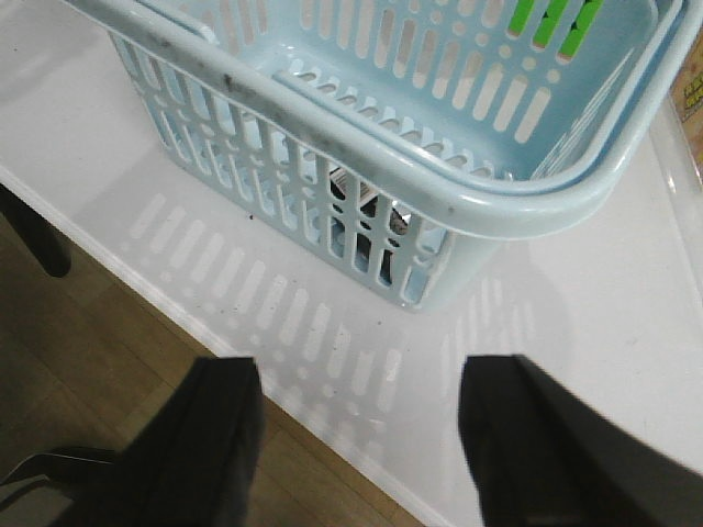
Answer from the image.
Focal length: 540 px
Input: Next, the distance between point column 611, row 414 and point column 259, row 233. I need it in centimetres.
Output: 27.1 cm
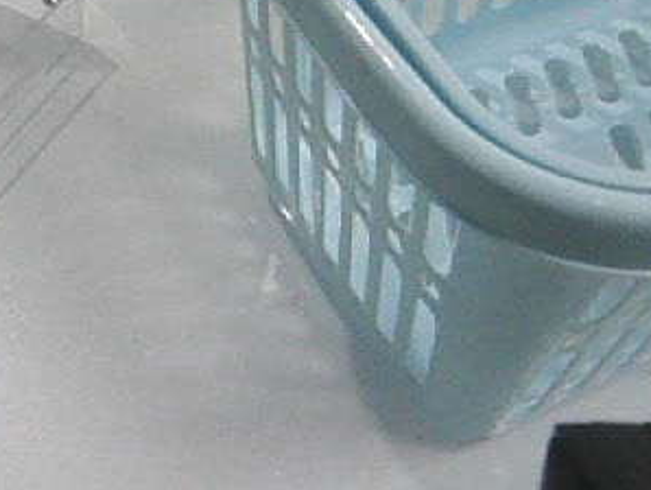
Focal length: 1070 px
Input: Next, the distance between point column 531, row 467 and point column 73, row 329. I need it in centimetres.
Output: 18.0 cm
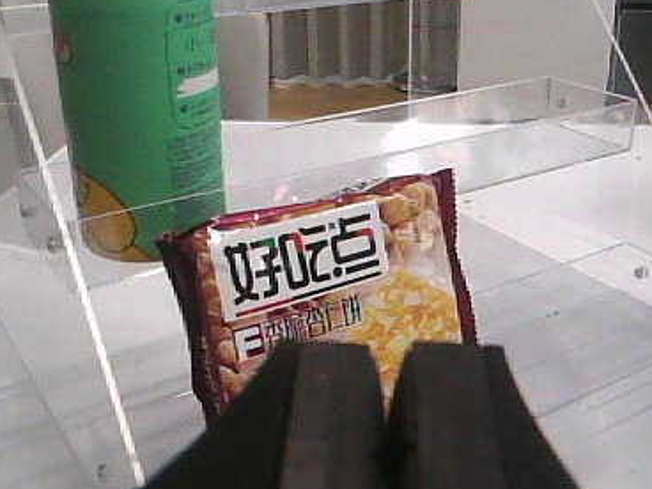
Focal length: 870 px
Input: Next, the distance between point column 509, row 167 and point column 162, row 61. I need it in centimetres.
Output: 20.7 cm
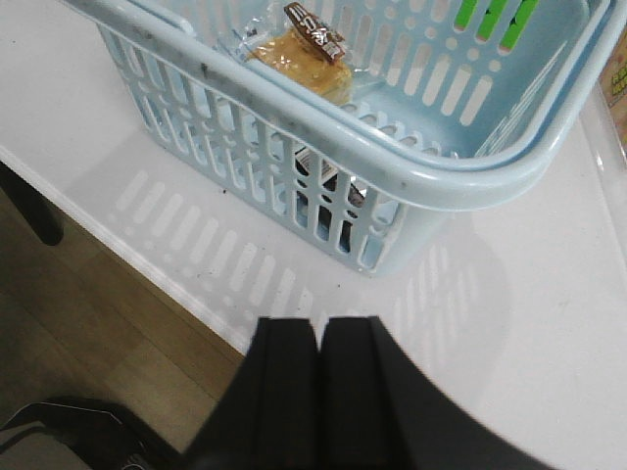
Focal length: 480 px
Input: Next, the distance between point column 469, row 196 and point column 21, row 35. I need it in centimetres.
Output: 47.6 cm
